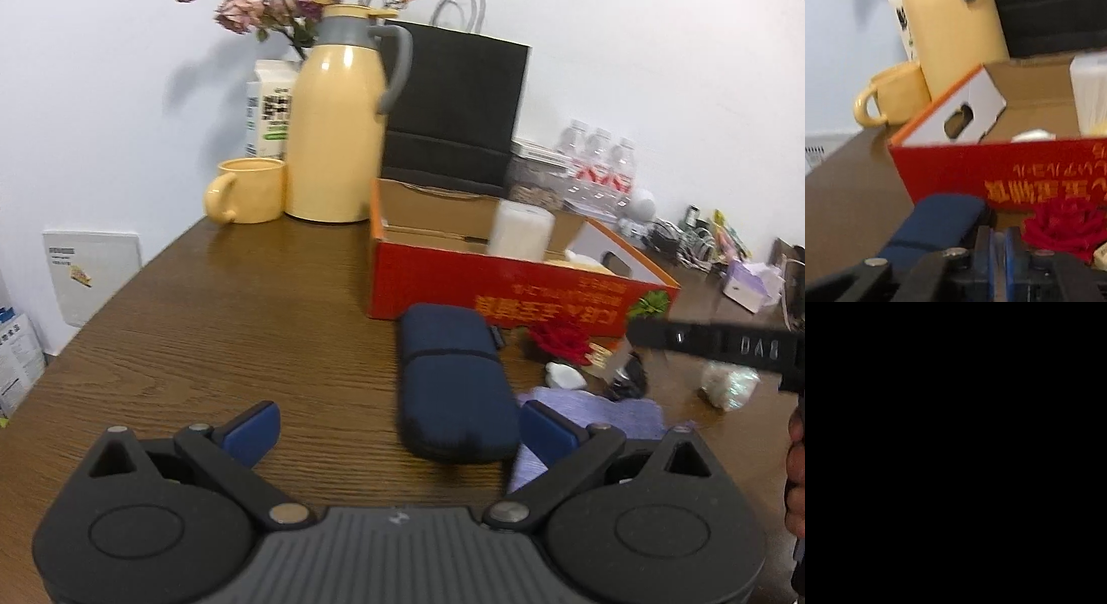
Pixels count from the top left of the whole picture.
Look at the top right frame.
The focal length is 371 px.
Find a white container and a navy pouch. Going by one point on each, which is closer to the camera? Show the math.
White container: pixel (1104, 93), depth: about 34.9 cm
Navy pouch: pixel (938, 222), depth: about 27.2 cm
Depths: 27.2 < 34.9
Closer to the camera: navy pouch
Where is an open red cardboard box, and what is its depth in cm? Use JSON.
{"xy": [1097, 182], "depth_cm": 26.1}
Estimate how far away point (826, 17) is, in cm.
91.7
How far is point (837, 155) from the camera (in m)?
0.542
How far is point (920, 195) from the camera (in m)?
0.337
